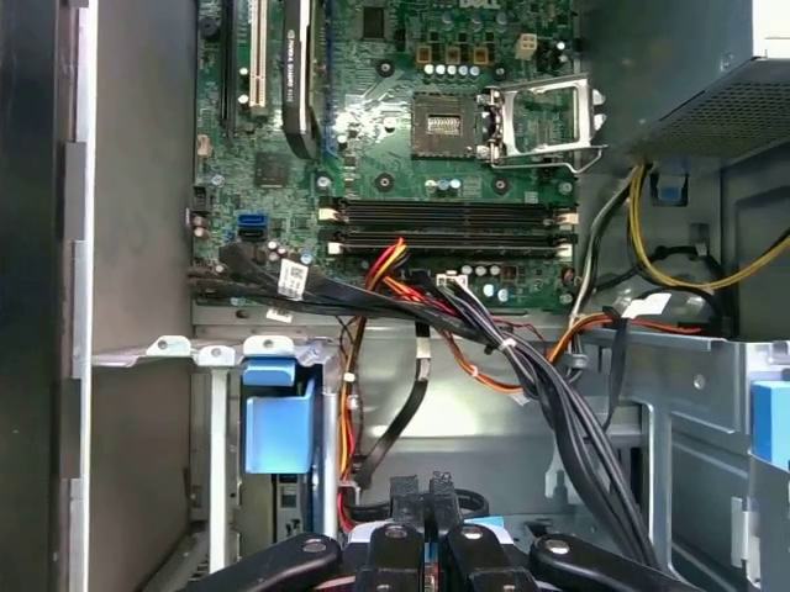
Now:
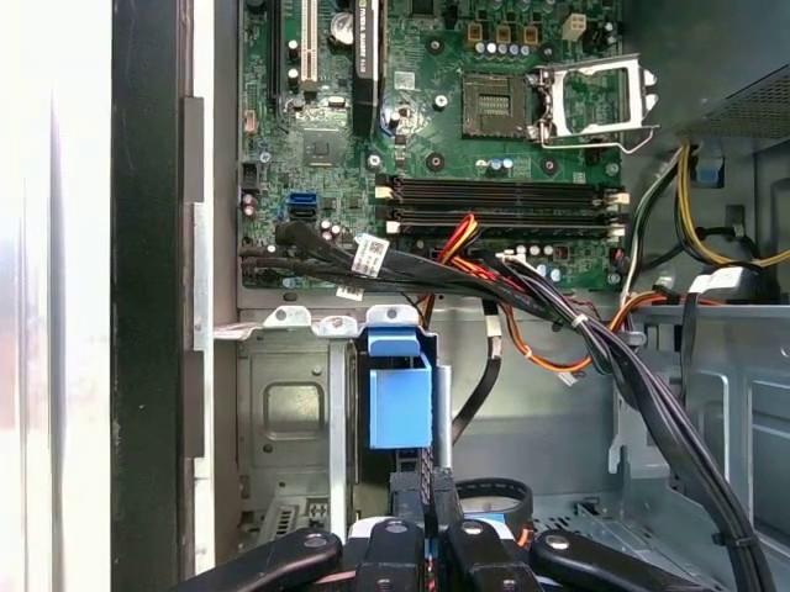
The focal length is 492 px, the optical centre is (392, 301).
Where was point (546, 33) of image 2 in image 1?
[499, 53]
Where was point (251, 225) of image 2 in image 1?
[203, 245]
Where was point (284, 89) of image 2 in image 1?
[237, 114]
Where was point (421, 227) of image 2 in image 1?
[362, 248]
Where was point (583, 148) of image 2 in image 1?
[534, 167]
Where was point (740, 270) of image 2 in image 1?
[668, 296]
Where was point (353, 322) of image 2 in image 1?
[231, 352]
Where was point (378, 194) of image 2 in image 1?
[321, 215]
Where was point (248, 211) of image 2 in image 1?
[198, 232]
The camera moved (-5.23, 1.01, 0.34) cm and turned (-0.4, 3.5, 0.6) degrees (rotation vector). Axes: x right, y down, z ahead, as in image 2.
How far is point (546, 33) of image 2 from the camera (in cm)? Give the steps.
Match in image 1: (499, 53)
Lens distortion: small
With the camera's turn undone = (499, 53) rotated by (0.4, -3.5, -0.6) degrees = (466, 51)
Parallax in x = 466 - 546 = -80 px
Pixels from centre = 466 - 392 = 74 px
Depth = (focal length · move right - pixels from centre · move ahead) / parallax = (492 · (-5.23) - 74 · 0.34) / (-80) = (-2573.16 - 25.16) / (-80) = -2598.32 / (-80) = 32.5 cm
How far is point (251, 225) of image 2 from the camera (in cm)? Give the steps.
Match in image 1: (203, 245)
Lens distortion: small
With the camera's turn undone = (203, 245) rotated by (0.4, -3.5, -0.6) degrees = (167, 242)
Parallax in x = 167 - 251 = -84 px
Pixels from centre = 167 - 392 = -225 px
Depth = (focal length · move right - pixels from centre · move ahead) / parallax = (492 · (-5.23) - (-225) · 0.34) / (-84) = (-2573.16 - (-76.5)) / (-84) = -2496.66 / (-84) = 29.7 cm
